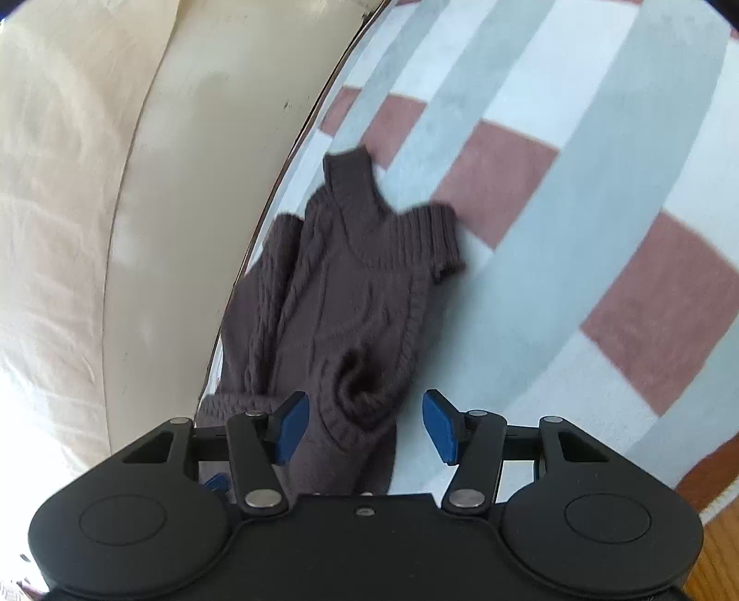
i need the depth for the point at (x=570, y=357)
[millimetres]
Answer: about 130 millimetres
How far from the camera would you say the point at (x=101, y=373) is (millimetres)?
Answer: about 579 millimetres
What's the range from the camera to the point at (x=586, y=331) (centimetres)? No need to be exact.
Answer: about 13 centimetres
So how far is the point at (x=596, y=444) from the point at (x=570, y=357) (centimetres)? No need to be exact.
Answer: about 7 centimetres
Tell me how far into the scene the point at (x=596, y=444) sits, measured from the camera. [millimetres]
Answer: about 67 millimetres
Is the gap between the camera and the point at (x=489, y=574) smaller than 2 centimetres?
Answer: no
